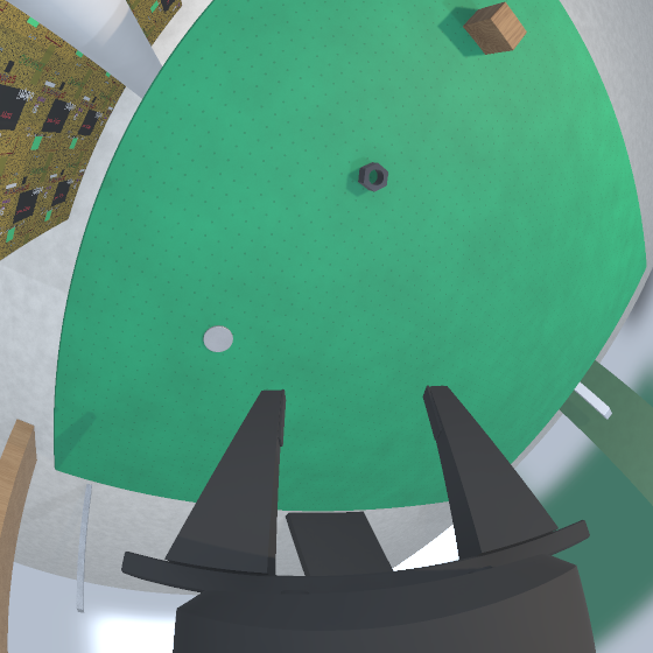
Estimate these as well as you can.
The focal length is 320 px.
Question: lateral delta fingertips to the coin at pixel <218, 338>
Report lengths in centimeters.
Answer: 9.3 centimetres to the left or so.

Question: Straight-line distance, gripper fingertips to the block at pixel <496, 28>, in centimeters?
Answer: It measures 29.1 centimetres.

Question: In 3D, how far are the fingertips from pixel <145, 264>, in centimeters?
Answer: The gap is 18.2 centimetres.

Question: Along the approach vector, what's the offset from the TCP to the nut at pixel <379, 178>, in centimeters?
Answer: 17.7 centimetres from the fingertips.

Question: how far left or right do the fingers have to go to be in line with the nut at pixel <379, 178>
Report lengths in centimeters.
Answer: It's 3.5 centimetres to the right.

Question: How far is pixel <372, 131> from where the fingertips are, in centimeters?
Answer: It's 19.7 centimetres.

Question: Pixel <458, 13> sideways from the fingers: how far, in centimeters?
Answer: It's 10.9 centimetres to the right.

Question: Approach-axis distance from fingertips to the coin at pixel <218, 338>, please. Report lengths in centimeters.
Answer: It's 12.4 centimetres.

